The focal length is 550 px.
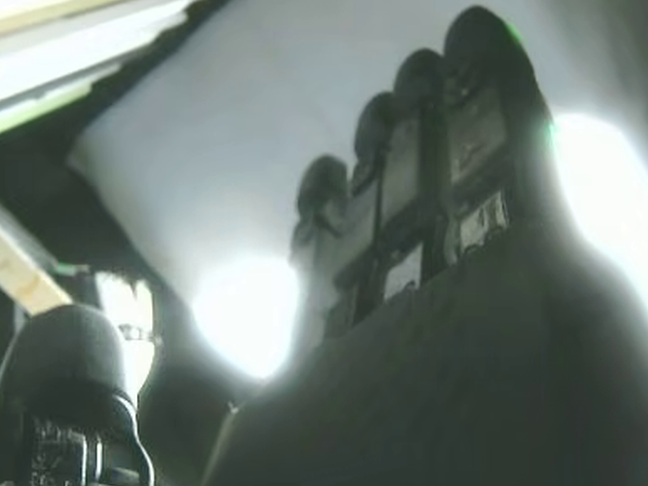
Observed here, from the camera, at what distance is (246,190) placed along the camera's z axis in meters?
0.492

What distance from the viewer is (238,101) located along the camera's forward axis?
1.462 feet

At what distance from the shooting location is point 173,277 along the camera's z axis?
61.8 cm

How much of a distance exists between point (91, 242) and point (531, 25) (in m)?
0.515

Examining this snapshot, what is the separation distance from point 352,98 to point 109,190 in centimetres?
31.6

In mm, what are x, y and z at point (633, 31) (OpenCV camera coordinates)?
(200, -137, 350)

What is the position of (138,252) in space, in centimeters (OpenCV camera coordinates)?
(-20.9, 1.0, 62.6)

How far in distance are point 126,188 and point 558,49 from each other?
0.428m

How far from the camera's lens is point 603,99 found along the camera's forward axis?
0.337 metres

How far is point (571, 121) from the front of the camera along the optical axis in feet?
1.139

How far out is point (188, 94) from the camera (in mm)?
467

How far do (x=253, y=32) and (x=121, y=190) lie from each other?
0.253 m

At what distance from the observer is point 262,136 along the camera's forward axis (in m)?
0.453

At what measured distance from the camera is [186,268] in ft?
1.960

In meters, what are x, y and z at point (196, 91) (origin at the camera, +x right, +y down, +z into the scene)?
(-0.106, -0.126, 0.460)

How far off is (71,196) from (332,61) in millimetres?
376

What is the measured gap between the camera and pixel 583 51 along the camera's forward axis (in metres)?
0.327
